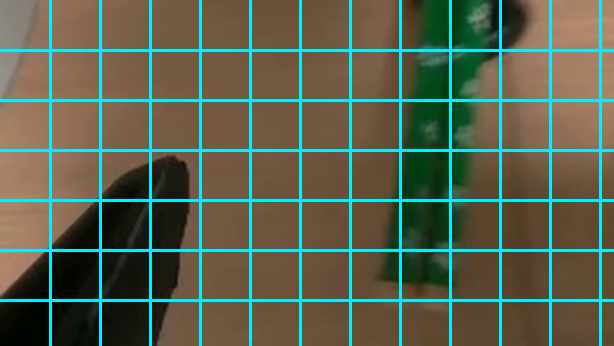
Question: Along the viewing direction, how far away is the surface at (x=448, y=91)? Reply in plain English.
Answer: The surface at (x=448, y=91) sits 0.157 m from the camera.

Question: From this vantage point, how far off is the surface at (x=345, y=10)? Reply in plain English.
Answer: The surface at (x=345, y=10) lies at roughly 0.171 m from the camera.

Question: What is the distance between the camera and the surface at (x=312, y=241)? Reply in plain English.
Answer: The surface at (x=312, y=241) lies at roughly 0.158 m from the camera.

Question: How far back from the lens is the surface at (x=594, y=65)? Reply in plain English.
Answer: The estimated depth of the surface at (x=594, y=65) from the camera is 0.156 m.

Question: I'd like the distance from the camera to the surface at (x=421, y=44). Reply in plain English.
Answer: The camera is separated from the surface at (x=421, y=44) by 0.162 m.

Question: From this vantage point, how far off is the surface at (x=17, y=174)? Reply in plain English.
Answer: The photo places the surface at (x=17, y=174) at a depth of 0.174 m.

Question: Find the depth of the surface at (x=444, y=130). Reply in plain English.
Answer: The estimated depth of the surface at (x=444, y=130) from the camera is 0.156 m.

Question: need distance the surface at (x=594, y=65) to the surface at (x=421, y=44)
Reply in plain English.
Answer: As the crow flies, the surface at (x=594, y=65) to the surface at (x=421, y=44) is 0.038 m.

